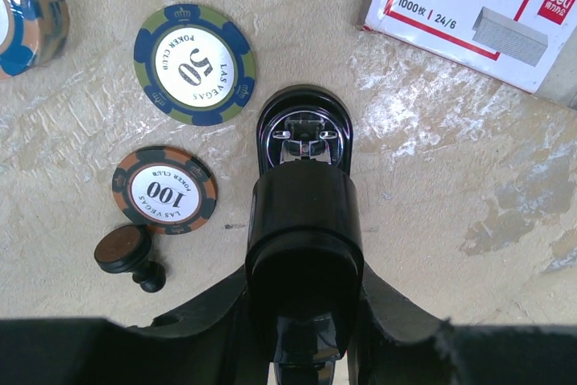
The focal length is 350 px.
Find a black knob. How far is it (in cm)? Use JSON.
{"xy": [124, 248], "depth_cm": 13.5}
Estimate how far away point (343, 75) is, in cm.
12.6
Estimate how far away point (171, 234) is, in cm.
14.8
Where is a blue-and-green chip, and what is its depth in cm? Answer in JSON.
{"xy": [195, 62], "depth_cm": 11.6}
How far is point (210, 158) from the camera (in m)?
0.136
